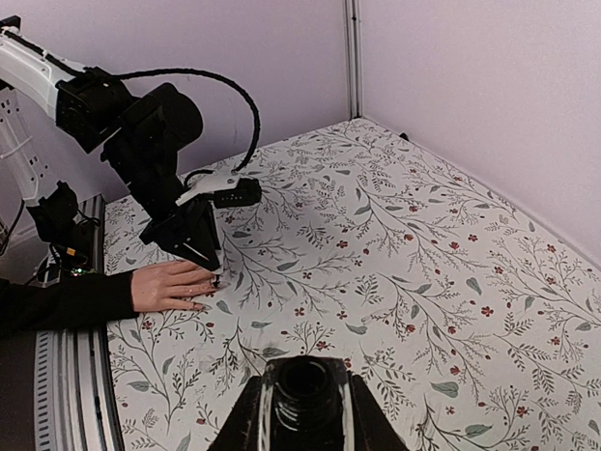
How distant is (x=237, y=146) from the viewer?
2.663ft

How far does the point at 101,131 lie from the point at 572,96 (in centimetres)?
64.2

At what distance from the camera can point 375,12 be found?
26.34 inches

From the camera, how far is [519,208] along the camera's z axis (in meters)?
0.519

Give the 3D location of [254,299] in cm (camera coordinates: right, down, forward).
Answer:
(-6.2, 10.1, 43.6)

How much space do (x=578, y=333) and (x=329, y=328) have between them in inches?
13.53

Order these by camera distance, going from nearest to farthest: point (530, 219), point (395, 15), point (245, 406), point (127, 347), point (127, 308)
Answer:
point (245, 406), point (127, 347), point (127, 308), point (530, 219), point (395, 15)

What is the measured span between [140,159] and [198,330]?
0.227 meters

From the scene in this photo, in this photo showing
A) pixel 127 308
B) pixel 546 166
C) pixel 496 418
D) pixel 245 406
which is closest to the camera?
pixel 245 406

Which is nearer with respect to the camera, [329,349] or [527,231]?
[329,349]

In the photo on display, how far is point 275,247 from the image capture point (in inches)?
20.11

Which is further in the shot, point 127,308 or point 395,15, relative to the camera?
point 395,15

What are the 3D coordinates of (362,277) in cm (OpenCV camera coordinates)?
(8.6, 7.2, 44.7)

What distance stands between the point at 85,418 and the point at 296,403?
0.407 meters

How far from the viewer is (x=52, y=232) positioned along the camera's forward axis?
0.450m

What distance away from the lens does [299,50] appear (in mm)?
747

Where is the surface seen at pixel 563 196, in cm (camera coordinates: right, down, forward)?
(44.7, -4.8, 43.4)

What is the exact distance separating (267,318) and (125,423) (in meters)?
0.227

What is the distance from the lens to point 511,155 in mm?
512

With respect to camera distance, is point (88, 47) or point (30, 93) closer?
point (30, 93)

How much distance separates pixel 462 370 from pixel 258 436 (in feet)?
1.125

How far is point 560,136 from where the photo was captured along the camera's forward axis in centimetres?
40.4

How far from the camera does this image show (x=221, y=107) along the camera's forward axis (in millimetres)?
742
